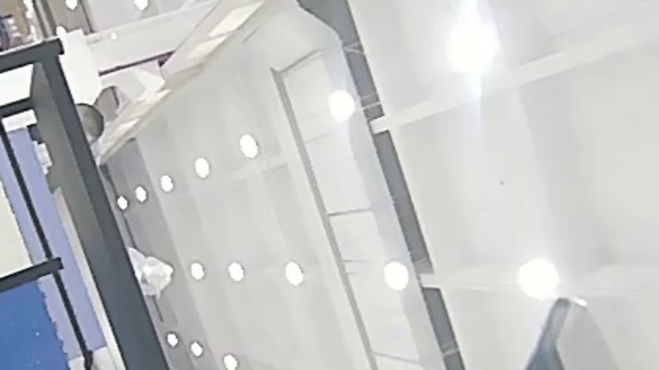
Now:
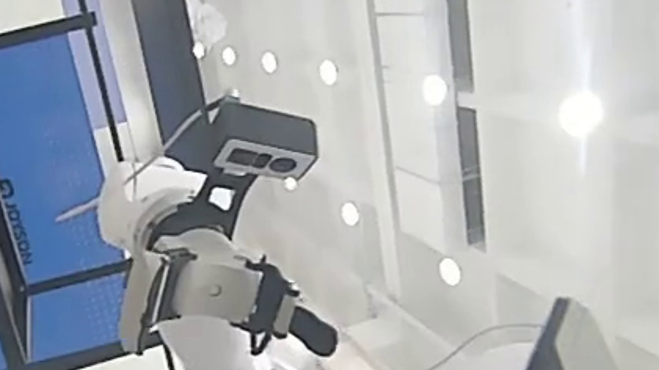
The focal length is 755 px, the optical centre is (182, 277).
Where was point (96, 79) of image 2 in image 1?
[67, 315]
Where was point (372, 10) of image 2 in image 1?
[324, 211]
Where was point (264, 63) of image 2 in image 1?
[232, 273]
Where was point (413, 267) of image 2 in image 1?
out of view
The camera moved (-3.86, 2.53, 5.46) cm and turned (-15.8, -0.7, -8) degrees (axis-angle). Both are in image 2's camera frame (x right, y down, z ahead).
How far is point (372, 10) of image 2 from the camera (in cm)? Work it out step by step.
Match in image 1: (324, 211)
Lens distortion: small
With the camera's turn undone = (324, 211) rotated by (15.8, 0.7, 8) degrees = (366, 14)
Parallax in x = 366 - 372 = -6 px, too small to triangulate
Estimated depth ≈ 560.4 cm
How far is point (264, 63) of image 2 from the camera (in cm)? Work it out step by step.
Match in image 1: (232, 273)
Lens distortion: small
With the camera's turn undone = (232, 273) rotated by (15.8, 0.7, 8) degrees = (259, 68)
Parallax in x = 259 - 264 = -5 px, too small to triangulate
Estimated depth ≈ 663.7 cm
